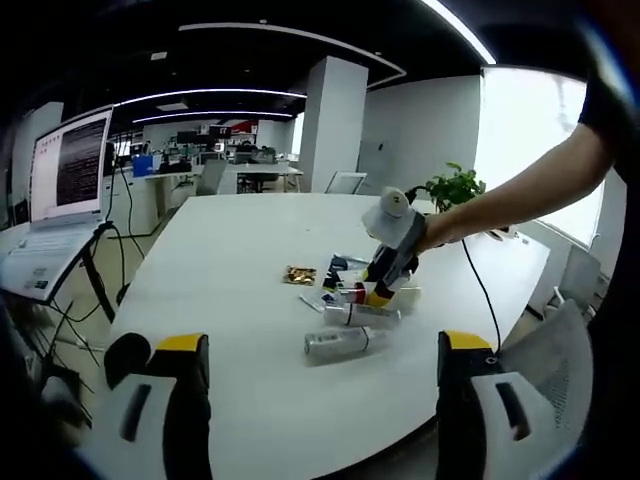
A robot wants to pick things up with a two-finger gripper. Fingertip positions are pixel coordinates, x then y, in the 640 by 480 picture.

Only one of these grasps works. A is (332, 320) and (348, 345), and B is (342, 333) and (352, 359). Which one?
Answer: B

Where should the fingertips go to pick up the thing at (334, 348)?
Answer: [[341, 327], [359, 365]]

